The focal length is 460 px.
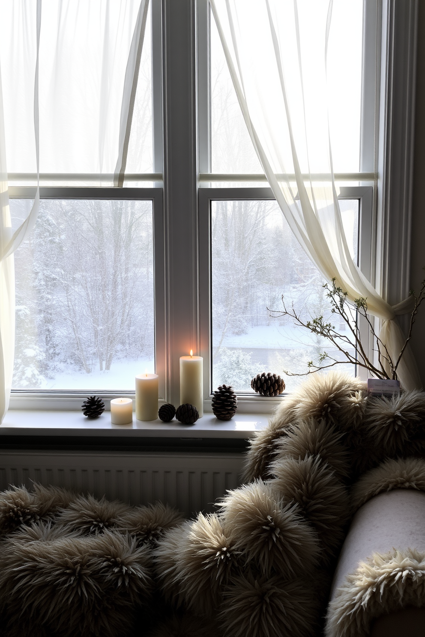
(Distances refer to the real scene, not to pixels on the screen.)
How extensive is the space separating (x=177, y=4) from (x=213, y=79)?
0.88ft

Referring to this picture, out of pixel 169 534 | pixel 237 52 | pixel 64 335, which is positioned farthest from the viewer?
pixel 64 335

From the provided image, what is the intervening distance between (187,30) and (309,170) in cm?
67

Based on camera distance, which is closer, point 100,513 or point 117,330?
point 100,513

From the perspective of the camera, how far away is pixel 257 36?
4.99ft

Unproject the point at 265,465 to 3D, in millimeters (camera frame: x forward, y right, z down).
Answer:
(1306, 150, 418)

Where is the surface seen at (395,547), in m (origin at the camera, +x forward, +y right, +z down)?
(0.85, 0.34, 0.42)

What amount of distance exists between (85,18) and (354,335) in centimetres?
140

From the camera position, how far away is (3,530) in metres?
1.26

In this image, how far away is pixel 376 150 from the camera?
1.63 m

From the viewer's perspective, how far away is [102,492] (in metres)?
1.63

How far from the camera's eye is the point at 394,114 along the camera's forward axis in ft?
5.08

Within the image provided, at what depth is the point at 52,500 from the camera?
139cm

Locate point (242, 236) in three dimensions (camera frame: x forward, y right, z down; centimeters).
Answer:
(171, 11, -31)

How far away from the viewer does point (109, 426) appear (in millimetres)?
1619

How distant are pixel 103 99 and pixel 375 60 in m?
0.94

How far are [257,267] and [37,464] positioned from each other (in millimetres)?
1062

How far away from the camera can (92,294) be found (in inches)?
69.2

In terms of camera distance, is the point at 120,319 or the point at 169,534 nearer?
the point at 169,534

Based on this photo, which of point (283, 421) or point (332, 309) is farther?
point (332, 309)

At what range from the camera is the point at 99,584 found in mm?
1049

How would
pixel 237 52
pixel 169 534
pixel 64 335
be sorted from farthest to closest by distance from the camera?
1. pixel 64 335
2. pixel 237 52
3. pixel 169 534

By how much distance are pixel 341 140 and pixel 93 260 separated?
1009mm
